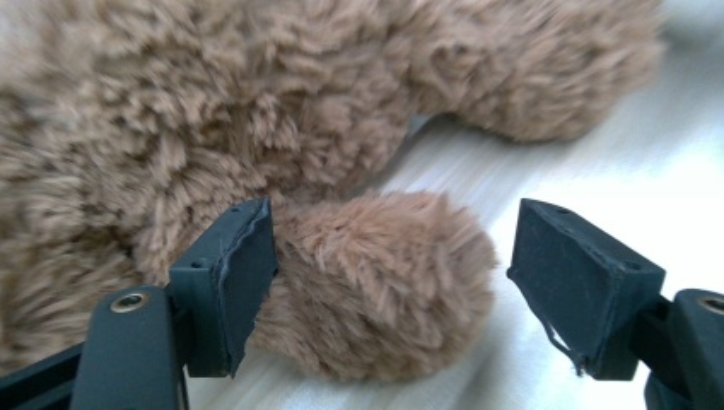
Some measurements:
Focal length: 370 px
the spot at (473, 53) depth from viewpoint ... 0.15 m
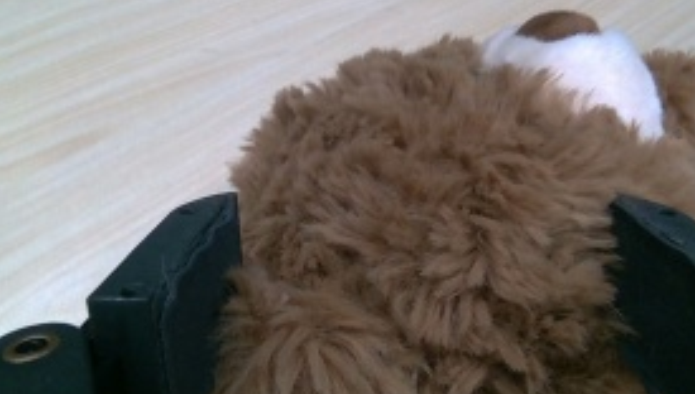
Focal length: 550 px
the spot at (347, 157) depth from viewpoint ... 0.10 m
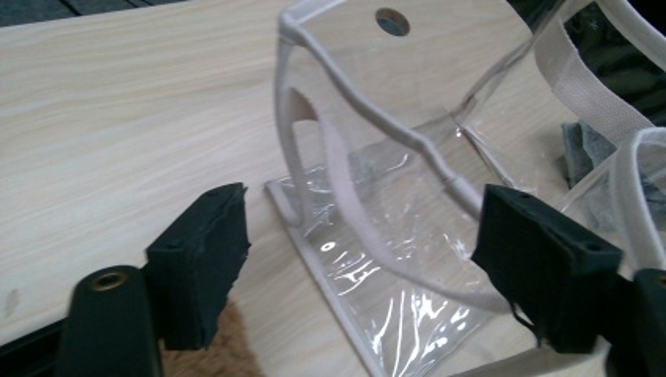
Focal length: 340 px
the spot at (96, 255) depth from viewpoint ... 0.24 m
